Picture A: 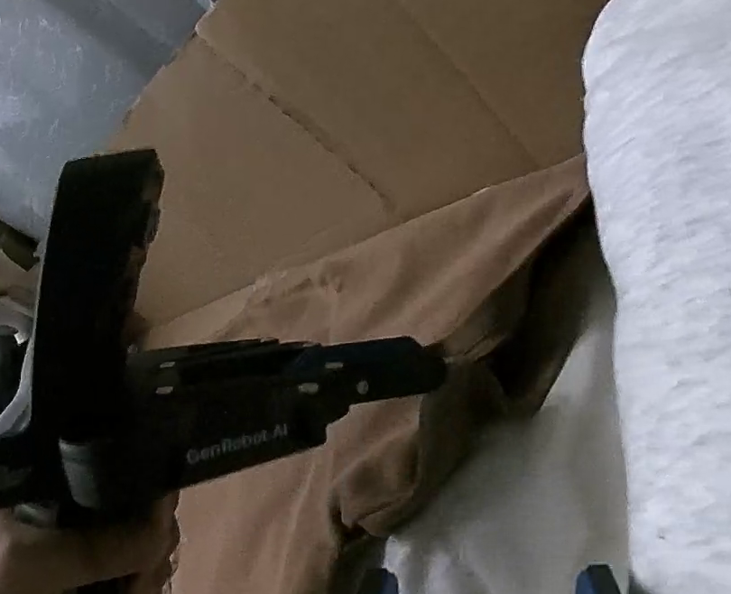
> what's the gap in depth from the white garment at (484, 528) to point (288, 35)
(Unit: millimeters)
108mm.
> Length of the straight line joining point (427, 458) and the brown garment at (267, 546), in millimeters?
My estimate is 143mm.
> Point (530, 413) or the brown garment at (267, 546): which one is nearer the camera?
Point (530, 413), I think.
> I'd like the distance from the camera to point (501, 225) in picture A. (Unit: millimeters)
Depth: 308mm.
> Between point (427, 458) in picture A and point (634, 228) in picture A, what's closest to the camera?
Point (634, 228) in picture A is closer to the camera.
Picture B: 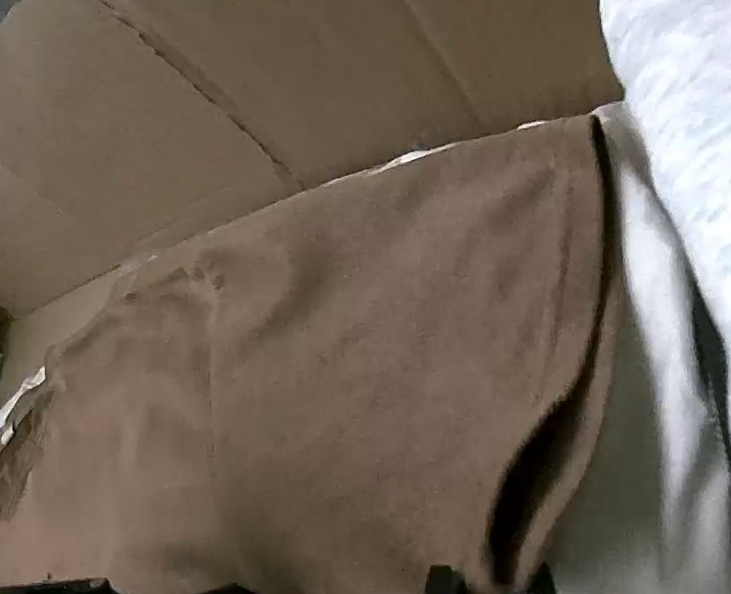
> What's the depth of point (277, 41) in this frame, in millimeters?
Depth: 253mm.
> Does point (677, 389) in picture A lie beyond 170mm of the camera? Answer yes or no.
No.
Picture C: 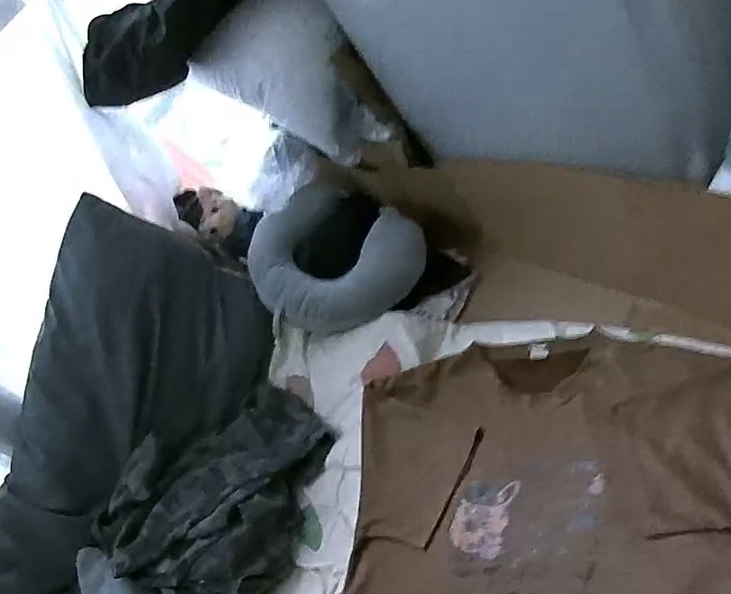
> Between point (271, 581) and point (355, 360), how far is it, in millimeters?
Estimated: 377mm.
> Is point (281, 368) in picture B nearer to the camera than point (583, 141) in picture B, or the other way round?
Point (583, 141) in picture B is closer to the camera.
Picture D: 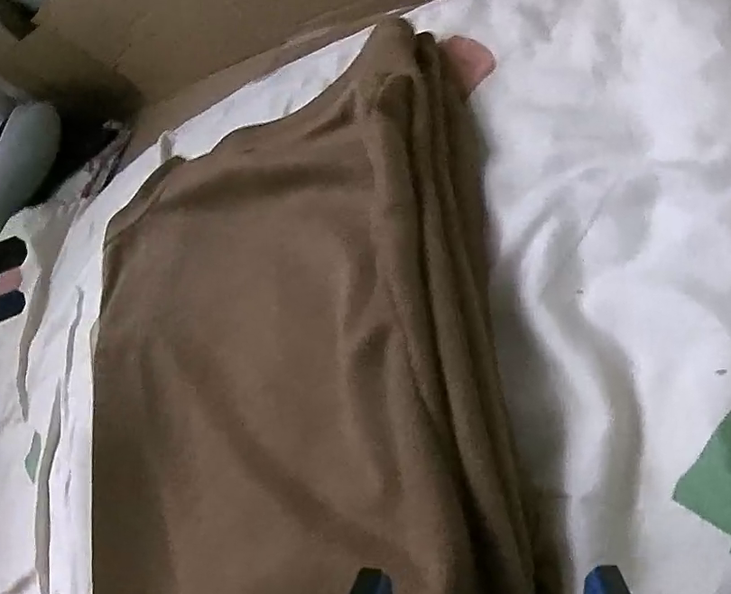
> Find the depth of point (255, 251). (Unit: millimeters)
It's about 270mm away.
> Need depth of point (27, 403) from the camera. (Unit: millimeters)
503mm from the camera.
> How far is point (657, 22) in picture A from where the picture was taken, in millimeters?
The depth is 167mm.
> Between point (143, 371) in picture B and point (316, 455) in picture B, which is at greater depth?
It would be point (143, 371) in picture B.
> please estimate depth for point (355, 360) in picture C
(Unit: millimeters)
Maybe 901mm.
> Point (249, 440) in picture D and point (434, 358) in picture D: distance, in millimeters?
Best guess: 90mm.
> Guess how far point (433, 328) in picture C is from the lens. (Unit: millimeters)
Close to 894mm.
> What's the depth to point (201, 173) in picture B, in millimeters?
About 345mm.
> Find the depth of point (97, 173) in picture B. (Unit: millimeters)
Its depth is about 359mm.
